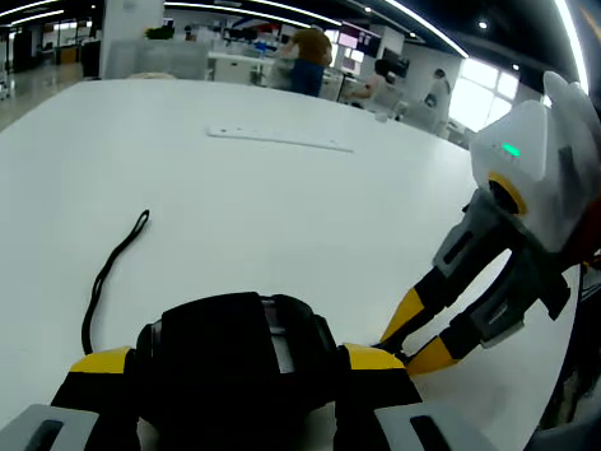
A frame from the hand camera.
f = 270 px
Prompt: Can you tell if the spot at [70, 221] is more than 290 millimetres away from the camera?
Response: no

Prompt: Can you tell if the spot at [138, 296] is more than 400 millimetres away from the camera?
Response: no

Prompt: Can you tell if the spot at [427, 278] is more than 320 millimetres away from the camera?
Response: no

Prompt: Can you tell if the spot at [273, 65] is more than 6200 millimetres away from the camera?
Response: no

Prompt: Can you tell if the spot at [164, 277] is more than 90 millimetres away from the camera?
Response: yes

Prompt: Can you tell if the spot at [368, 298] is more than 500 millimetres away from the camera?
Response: no

